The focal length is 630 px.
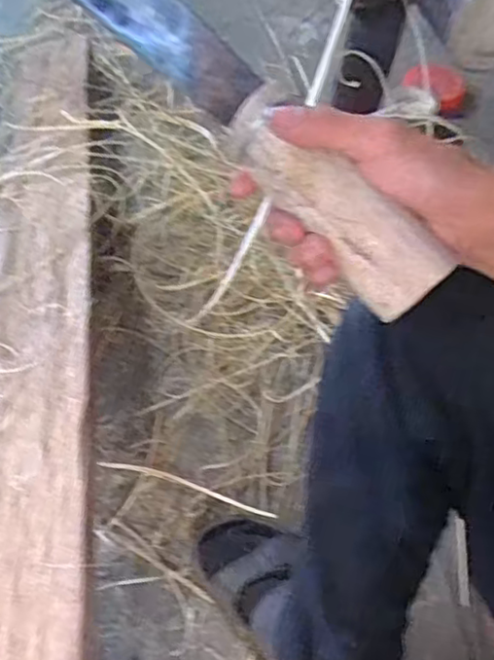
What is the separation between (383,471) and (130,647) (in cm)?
33.3

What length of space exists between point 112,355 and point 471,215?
518mm

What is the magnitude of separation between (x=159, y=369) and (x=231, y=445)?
13.0cm

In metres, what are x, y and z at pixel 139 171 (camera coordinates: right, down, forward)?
(-0.142, -0.202, 0.842)

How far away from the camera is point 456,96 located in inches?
40.17

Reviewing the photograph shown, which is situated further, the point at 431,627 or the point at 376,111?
the point at 376,111

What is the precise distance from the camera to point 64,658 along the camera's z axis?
1.426 ft

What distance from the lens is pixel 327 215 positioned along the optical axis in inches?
12.64

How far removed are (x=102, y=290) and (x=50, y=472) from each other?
0.31 metres

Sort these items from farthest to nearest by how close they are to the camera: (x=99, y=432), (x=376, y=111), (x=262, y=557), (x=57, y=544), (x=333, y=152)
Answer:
(x=376, y=111)
(x=99, y=432)
(x=262, y=557)
(x=57, y=544)
(x=333, y=152)

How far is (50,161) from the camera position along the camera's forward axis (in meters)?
0.80

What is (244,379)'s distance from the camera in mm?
736

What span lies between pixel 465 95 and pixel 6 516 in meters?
0.89

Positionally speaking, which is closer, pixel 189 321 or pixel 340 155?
pixel 340 155

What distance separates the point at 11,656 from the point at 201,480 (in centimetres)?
27.6

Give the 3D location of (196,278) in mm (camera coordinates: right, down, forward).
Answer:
(-67, -62, 825)

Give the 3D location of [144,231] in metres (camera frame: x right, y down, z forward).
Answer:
(-0.141, -0.130, 0.869)

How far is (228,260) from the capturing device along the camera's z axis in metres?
0.83

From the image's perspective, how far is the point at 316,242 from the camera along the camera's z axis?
327 mm

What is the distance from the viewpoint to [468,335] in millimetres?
353

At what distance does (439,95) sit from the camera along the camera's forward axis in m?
1.03

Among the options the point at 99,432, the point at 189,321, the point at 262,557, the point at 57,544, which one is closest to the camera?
the point at 57,544

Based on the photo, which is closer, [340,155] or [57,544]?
[340,155]
